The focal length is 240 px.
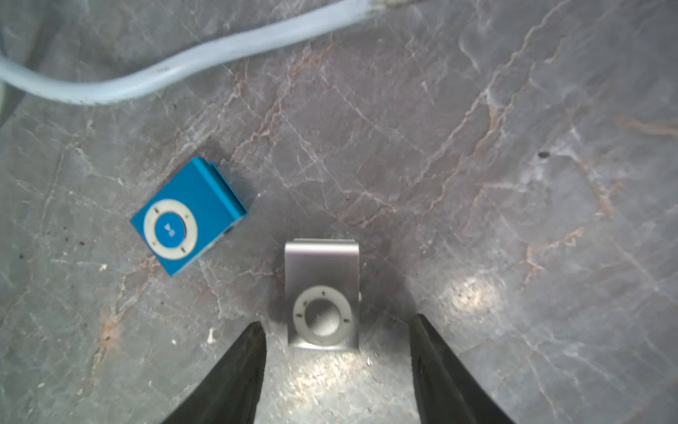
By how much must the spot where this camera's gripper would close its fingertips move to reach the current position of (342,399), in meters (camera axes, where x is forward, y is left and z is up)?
(0.009, -0.003, -0.029)

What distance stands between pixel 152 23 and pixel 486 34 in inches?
5.29

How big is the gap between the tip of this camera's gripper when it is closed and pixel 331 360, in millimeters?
15

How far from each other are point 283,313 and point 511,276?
0.094m

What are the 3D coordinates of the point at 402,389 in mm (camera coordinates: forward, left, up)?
(100, -29, -73)

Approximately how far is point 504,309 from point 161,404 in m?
0.163

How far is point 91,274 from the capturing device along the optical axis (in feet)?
0.382

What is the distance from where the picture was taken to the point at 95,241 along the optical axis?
0.115 meters

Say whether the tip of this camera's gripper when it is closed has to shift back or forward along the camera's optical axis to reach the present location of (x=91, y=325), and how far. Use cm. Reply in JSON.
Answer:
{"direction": "forward", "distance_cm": 2.4}

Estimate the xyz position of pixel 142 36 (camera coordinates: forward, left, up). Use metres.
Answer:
(0.102, 0.083, 0.068)

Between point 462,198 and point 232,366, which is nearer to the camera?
point 232,366

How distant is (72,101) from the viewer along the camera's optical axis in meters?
0.088

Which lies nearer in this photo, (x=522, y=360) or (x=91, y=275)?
(x=522, y=360)

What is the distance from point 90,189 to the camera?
0.112 meters

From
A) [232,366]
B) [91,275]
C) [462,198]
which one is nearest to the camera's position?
[232,366]

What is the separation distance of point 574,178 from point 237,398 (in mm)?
133

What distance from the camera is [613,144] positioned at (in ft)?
0.271

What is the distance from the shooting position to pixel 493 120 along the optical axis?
3.42 inches

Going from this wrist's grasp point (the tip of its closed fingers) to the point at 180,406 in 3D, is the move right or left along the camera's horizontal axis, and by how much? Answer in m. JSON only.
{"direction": "left", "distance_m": 0.038}

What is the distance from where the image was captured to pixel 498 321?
0.093 m

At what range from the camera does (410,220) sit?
3.70 inches

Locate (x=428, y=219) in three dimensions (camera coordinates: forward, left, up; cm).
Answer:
(9.3, -3.7, -0.5)

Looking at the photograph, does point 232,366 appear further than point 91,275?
No

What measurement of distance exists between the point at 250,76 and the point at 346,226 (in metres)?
0.070

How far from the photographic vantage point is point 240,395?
0.251 feet

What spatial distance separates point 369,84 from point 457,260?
0.072m

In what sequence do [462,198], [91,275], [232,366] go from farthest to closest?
[91,275]
[462,198]
[232,366]
